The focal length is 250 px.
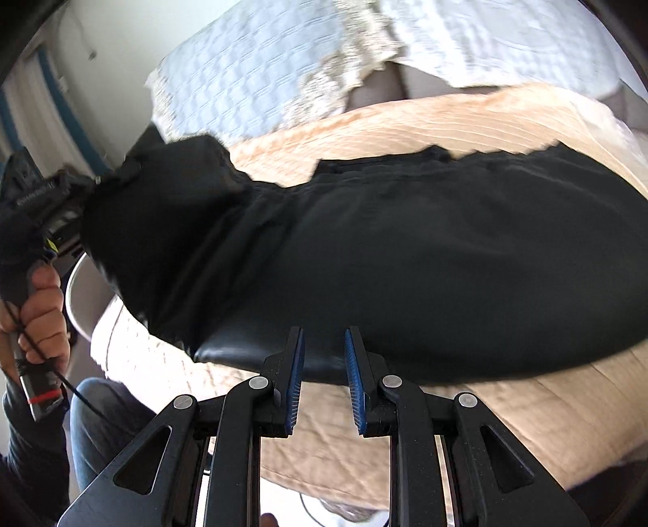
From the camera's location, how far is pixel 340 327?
0.14m

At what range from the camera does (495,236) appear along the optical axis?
14.3 centimetres

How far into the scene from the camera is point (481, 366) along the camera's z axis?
110 mm

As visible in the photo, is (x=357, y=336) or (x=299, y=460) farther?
(x=299, y=460)

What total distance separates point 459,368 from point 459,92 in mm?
535

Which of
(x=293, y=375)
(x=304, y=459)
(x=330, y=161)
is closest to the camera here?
(x=293, y=375)

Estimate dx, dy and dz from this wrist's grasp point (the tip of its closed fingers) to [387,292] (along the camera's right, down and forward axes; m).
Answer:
(0.036, -0.025, 0.008)

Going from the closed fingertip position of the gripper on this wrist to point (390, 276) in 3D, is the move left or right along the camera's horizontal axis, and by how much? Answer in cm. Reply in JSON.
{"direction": "right", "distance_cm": 3.8}

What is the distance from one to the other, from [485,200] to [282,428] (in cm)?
20.8

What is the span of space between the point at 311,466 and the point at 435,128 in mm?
508

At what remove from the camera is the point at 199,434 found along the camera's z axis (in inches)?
2.41

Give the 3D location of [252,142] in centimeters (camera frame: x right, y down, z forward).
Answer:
(-16.9, -31.2, 52.7)

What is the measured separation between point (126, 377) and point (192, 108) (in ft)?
2.28

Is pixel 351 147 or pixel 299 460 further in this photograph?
pixel 351 147

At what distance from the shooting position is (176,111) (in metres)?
0.55

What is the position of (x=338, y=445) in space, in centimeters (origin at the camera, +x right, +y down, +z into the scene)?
(1.0, 10.8, 12.7)

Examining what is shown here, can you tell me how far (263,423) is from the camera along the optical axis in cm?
6.4

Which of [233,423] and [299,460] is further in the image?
[299,460]

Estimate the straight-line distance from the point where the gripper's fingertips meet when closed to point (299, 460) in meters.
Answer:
0.09

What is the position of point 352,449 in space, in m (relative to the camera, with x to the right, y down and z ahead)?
(0.019, 0.109, 0.123)

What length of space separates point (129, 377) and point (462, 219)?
1.361ft

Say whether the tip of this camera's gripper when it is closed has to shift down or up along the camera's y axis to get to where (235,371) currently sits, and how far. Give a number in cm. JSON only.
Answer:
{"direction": "down", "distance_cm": 4.6}

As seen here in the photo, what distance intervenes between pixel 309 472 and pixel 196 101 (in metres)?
0.81

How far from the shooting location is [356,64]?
38.6cm

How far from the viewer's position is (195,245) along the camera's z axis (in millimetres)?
168

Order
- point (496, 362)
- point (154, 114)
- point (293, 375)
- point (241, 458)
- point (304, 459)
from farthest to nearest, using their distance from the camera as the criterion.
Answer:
point (154, 114) → point (304, 459) → point (496, 362) → point (293, 375) → point (241, 458)

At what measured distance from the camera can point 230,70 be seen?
44.5 cm
